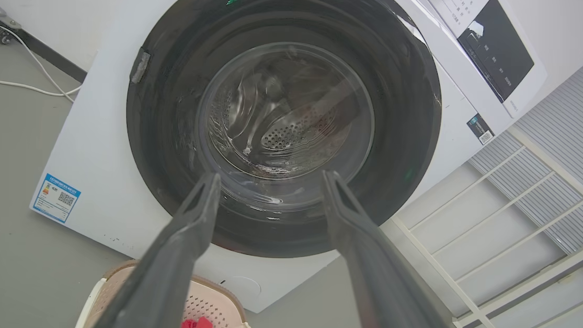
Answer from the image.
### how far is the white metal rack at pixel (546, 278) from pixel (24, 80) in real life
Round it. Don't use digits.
Two hundred sixty-three centimetres.

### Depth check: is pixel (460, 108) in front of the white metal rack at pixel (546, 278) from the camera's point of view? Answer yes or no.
Yes.

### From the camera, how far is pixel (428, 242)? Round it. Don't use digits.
One hundred ninety centimetres.

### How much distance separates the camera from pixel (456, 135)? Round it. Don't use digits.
Forty-eight centimetres.

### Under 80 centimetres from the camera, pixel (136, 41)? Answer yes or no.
Yes.

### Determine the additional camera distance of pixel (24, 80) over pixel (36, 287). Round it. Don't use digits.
Twenty-nine centimetres.

